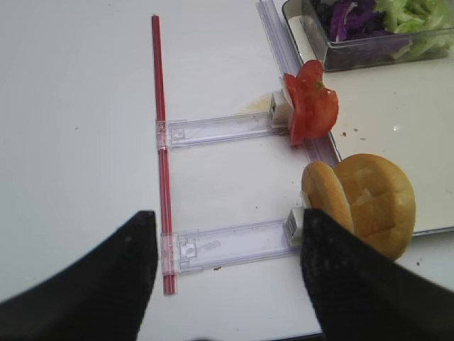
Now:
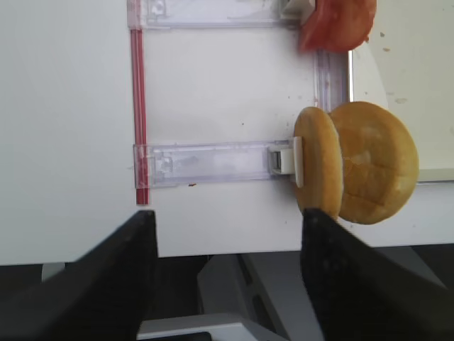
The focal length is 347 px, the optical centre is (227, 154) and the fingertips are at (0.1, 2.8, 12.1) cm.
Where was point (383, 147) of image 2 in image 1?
[375, 176]
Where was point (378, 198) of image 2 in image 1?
[388, 222]
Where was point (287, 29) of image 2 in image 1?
[279, 135]
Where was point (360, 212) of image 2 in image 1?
[379, 246]
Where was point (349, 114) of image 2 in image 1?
[342, 169]
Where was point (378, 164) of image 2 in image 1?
[377, 193]
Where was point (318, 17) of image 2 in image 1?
[296, 112]
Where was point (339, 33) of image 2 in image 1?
[316, 122]
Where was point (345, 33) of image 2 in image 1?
[320, 120]
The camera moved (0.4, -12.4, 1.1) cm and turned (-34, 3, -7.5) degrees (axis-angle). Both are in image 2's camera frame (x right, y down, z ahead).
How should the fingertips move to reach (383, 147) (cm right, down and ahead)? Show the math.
In image 1: (375, 176)
Lens distortion: small
Corrected for the turn = (375, 176) rotated by (34, -3, 7.5) degrees = (382, -24)
Parallax in y = -24 - 147 = -171 px
Pixels from centre = -24 - 154 = -178 px
Depth = (focal length · move down - pixels from centre · move ahead) / parallax = (347 · (-12.4) - (-178) · 1.1) / (-171) = (-4302.8 - (-195.8)) / (-171) = -4107 / (-171) = 24.0 cm
Right of the camera = (x - centre x) · depth / focal length = (383 - 227) · 24.0 / 347 = 10.8 cm
Down from the camera = (y - centre y) · depth / focal length = (147 - 154) · 24.0 / 347 = -0.5 cm
From the fingertips = (right, down, depth) - fingertips = (10.8, -0.5, 24.0) - (0.1, 2.8, 12.1) = (10.7, -3.3, 11.9) cm
Between the fingers? no
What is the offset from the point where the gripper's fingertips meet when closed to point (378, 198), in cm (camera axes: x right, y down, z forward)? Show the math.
In image 1: (388, 222)
Lens distortion: small
Corrected for the turn = (388, 222) rotated by (34, -3, 7.5) degrees = (377, 30)
Parallax in y = 30 - 198 = -168 px
Pixels from centre = 30 - 154 = -124 px
Depth = (focal length · move down - pixels from centre · move ahead) / parallax = (347 · (-12.4) - (-124) · 1.1) / (-168) = (-4302.8 - (-136.4)) / (-168) = -4166.4 / (-168) = 24.8 cm
Right of the camera = (x - centre x) · depth / focal length = (378 - 227) · 24.8 / 347 = 10.8 cm
Down from the camera = (y - centre y) · depth / focal length = (198 - 154) · 24.8 / 347 = 3.1 cm
From the fingertips = (right, down, depth) - fingertips = (10.8, 3.1, 24.8) - (0.1, 2.8, 12.1) = (10.7, 0.3, 12.7) cm
Between the fingers? no
